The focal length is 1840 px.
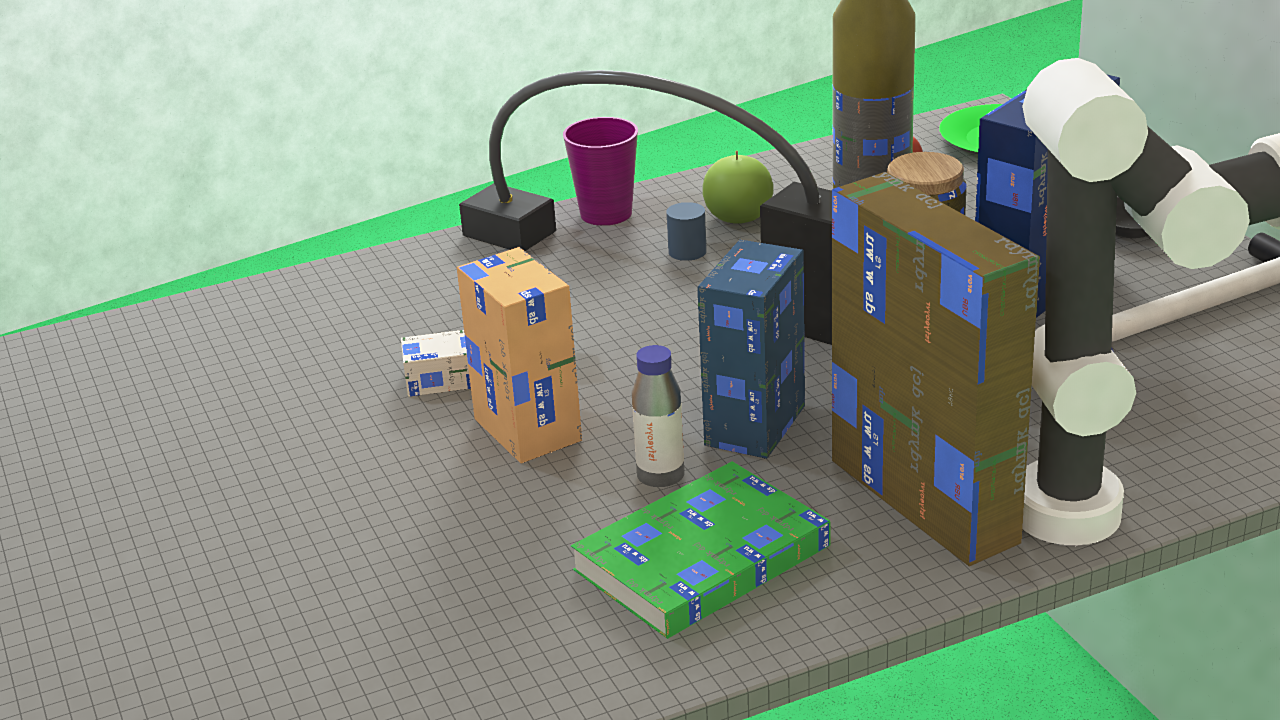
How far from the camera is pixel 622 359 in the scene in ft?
6.002

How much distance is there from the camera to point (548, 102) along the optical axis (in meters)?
4.299

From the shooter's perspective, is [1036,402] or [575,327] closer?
[1036,402]

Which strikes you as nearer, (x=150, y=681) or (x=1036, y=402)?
(x=150, y=681)

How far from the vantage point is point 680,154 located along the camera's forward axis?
437.3cm

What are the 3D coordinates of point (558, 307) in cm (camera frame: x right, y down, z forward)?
(-7.2, -4.6, 162.5)

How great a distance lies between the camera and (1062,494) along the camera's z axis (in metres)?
1.522

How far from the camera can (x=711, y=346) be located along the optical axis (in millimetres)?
1628

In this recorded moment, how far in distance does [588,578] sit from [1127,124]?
1.848ft

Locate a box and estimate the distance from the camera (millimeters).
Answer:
(520, 353), 1625 millimeters

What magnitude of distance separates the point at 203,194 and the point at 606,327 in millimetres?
2236

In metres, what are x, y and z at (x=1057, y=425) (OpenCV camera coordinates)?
(0.339, 0.053, 1.493)

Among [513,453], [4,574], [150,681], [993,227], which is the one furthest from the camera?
[993,227]

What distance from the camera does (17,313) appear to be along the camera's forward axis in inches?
149.21

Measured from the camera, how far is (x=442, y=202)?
4.216m

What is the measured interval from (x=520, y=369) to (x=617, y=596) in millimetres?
245

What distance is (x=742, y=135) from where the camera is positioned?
4.448m

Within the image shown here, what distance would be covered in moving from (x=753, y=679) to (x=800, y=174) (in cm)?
55.8
